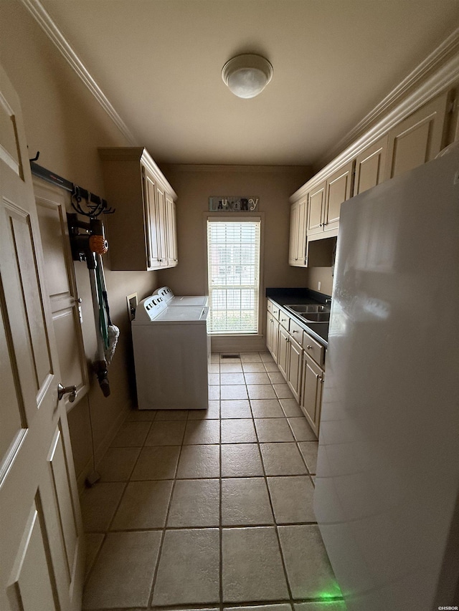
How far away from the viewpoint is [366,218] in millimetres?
859

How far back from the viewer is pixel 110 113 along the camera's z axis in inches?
77.0

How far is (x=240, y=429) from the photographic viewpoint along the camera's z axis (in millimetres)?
2090

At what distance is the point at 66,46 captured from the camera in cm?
135

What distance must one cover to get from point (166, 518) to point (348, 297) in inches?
62.4

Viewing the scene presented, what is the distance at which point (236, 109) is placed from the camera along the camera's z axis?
2.00 m

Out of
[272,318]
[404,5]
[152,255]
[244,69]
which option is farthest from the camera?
[272,318]

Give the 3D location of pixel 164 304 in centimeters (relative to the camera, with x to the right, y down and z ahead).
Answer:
(-78, -1, 284)

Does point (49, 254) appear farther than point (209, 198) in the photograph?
No

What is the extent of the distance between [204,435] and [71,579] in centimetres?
119

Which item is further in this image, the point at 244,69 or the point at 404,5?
the point at 244,69

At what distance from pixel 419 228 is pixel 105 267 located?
1980 millimetres

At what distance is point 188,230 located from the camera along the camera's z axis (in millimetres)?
3459

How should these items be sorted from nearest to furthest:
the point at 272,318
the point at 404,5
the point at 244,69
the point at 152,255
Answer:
the point at 404,5, the point at 244,69, the point at 152,255, the point at 272,318

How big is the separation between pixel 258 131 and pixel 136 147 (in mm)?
1259

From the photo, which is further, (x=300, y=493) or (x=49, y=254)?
(x=300, y=493)

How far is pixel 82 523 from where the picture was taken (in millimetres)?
1241

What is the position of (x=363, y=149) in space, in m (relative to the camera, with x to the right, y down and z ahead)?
(1.00, -1.17, 1.77)

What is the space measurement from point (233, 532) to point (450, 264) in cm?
161

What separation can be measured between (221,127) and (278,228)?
157 cm

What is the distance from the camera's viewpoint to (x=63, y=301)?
1.34 metres

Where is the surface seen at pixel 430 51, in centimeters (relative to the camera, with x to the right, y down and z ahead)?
(118, -149, 138)

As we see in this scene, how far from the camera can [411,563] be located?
2.07 feet
